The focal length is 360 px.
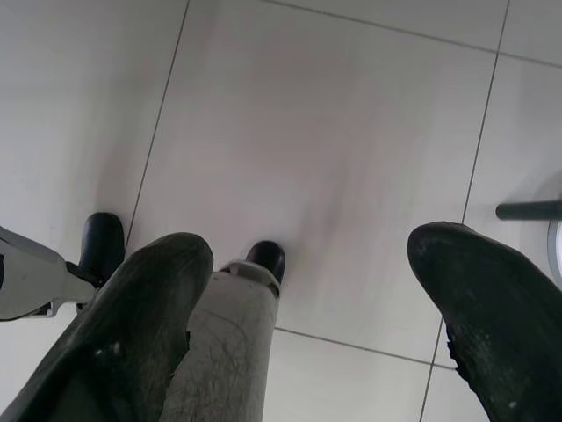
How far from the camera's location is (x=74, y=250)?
0.60 m

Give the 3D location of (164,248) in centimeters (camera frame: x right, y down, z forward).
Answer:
(-2.7, 1.0, 8.4)

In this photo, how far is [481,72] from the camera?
62.6 cm

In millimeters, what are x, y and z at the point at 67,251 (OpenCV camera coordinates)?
(-365, 78, 603)

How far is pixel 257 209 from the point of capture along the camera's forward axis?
607mm

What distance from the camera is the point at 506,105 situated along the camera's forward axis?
0.63m

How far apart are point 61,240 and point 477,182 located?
727 mm

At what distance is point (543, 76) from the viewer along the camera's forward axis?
24.74 inches

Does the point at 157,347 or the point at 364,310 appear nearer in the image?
the point at 157,347

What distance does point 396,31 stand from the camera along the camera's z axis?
2.072 feet

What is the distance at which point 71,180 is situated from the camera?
60.9 centimetres

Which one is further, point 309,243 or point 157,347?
point 309,243

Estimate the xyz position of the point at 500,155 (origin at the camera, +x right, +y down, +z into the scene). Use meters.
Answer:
(0.389, -0.089, 0.621)

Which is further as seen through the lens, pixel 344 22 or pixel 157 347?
pixel 344 22

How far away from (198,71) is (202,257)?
0.60 m

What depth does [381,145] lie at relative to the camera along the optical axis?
0.61 m

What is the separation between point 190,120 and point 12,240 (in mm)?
338

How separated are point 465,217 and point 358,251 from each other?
7.76 inches

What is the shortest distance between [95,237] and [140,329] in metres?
0.58

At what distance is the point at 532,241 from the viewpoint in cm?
60.9

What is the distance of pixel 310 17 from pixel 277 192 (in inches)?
12.53
